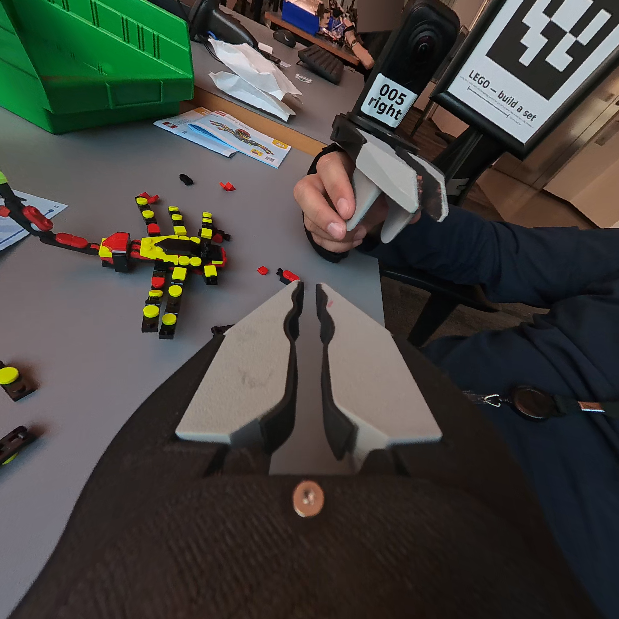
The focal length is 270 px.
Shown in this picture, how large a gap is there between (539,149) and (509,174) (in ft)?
1.710

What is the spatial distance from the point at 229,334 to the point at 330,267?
211 mm

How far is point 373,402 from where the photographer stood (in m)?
0.072

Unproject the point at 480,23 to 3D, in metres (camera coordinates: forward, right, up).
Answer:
(0.485, 0.304, 0.512)

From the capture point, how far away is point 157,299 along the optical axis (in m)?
0.174

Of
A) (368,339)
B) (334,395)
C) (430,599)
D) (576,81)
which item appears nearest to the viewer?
(430,599)

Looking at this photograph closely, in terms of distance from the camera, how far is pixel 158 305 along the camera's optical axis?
0.169 meters

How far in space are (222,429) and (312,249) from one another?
25.9cm

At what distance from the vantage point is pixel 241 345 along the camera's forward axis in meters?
0.091

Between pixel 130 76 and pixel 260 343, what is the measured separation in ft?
1.271

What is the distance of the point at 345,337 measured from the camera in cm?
9.4

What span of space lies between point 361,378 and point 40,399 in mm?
164

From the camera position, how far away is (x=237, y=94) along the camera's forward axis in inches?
17.57

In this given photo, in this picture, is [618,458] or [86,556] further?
[618,458]

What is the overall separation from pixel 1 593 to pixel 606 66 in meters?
0.906

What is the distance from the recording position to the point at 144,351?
6.68 inches

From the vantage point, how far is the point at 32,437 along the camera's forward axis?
0.407 ft

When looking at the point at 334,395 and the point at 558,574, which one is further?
the point at 334,395

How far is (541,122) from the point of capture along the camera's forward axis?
0.543 m

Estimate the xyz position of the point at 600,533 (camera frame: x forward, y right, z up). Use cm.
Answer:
(19.3, 20.8, -16.1)

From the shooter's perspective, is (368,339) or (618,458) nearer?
(368,339)

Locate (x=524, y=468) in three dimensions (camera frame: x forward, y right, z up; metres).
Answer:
(0.220, 0.175, -0.130)

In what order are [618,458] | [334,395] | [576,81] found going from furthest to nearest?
[576,81]
[618,458]
[334,395]
